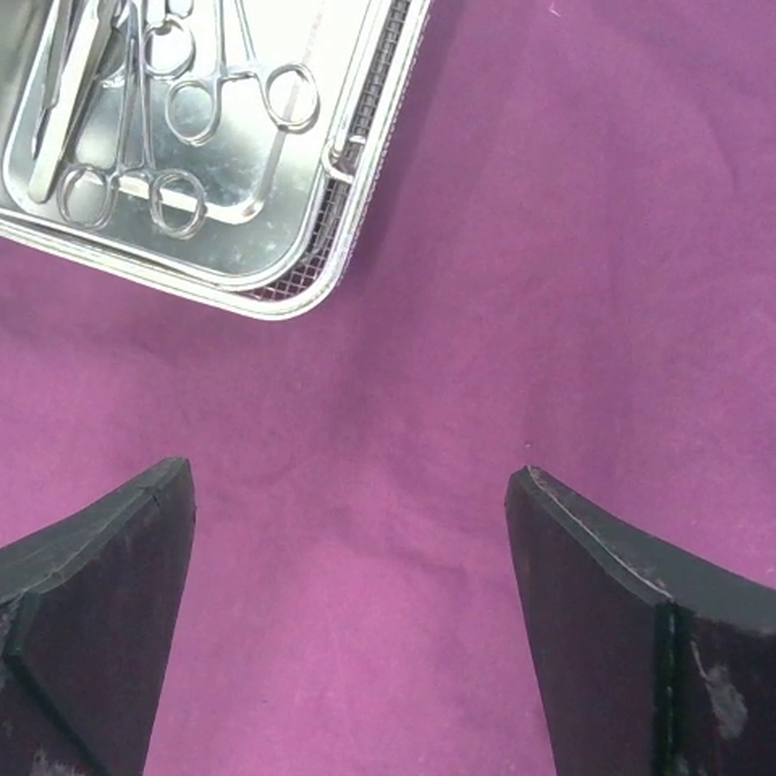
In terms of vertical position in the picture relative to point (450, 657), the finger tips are further up.
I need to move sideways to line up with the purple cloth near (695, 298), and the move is 151 millimeters to the right.
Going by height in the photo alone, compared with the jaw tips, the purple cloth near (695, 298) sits higher.
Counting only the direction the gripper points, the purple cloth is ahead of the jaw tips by 148 millimeters.
